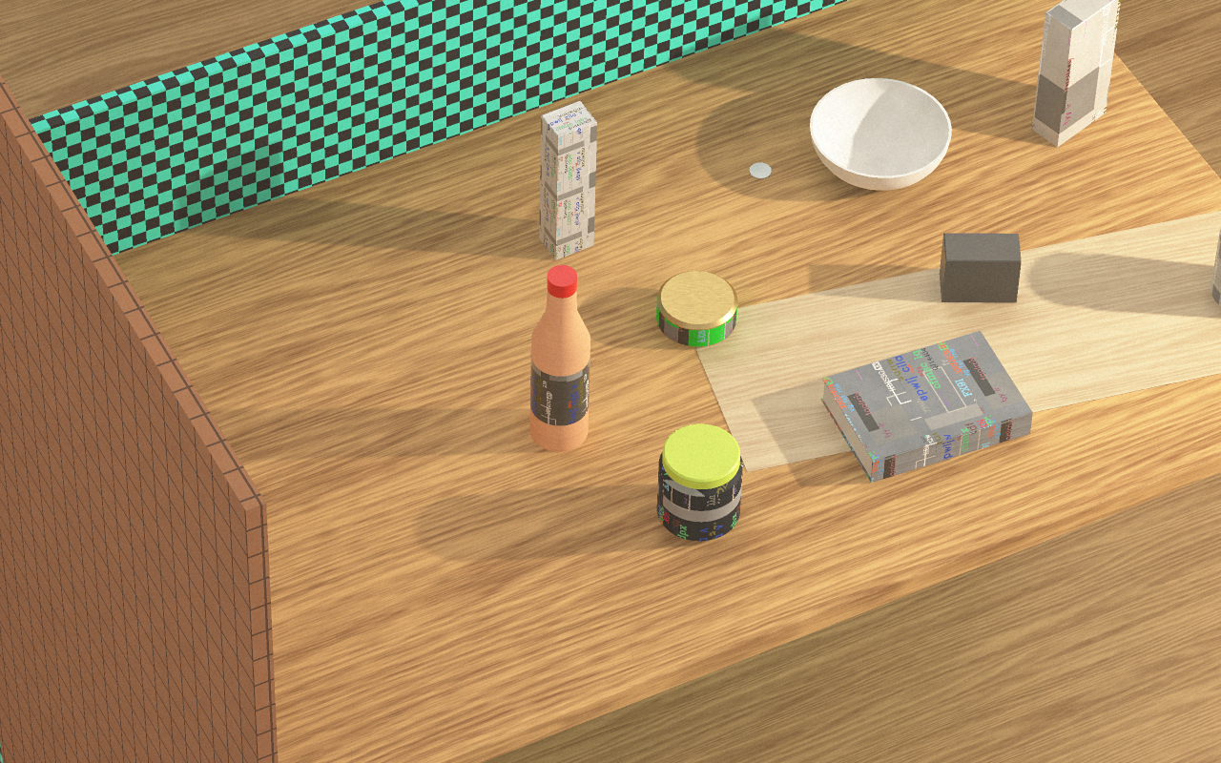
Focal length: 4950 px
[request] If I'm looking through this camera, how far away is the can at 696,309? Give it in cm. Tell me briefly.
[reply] Maybe 518 cm.
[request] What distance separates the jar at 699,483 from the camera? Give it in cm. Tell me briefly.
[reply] 494 cm from the camera.
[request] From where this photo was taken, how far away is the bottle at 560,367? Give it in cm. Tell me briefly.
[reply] 499 cm from the camera.
